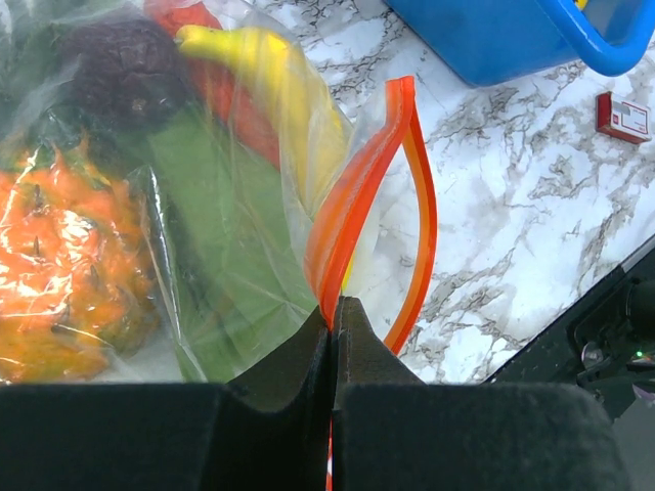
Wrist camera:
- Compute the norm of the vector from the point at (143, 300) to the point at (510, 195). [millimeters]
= 308
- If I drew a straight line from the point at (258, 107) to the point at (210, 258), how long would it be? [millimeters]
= 83
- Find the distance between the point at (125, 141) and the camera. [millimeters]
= 221
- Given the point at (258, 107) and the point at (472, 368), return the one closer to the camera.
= point at (258, 107)
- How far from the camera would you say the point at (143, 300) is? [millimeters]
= 227
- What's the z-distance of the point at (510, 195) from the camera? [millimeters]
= 386
